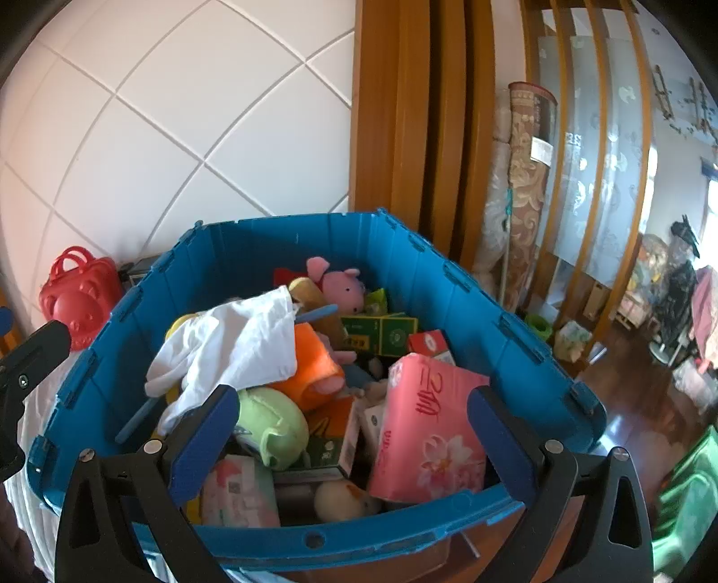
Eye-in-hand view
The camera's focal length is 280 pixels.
- what is distance of the green plush at [274, 426] to the camera
A rough figure will do.
- 17 centimetres
- Order the pink pig plush at [343, 287] and the orange plush at [310, 372] by distance to the camera: which is closest?
- the orange plush
- Which one is closer up, the white cloth at [238, 345] or the point at [405, 123]?
- the white cloth at [238, 345]
- Which one is deeper in the image, the pink tissue pack at [426, 426] or the blue plastic crate at [516, 354]?
- the blue plastic crate
- Is the point at [359, 129] nearer the camera than the point at [437, 341], or is it the reverse?
- the point at [437, 341]
- does the point at [339, 93] sit closer to the lens than the point at [199, 240] does
- no
- Which one is less deep in the scene, the point at [469, 146] or the point at [173, 285]?
- the point at [173, 285]
